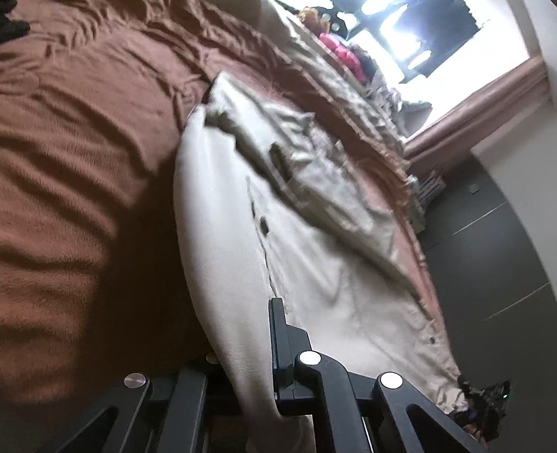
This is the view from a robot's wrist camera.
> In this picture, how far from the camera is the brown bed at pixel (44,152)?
It's about 14.9 centimeters away.
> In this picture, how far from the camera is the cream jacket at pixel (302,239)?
It's about 35.6 centimeters away.
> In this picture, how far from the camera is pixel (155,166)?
It's about 24.2 centimeters away.
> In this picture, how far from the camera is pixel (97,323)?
It's about 13.3 centimeters away.
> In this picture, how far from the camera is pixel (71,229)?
It's about 14.7 centimeters away.
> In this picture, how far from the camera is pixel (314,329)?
It's about 27.1 centimeters away.
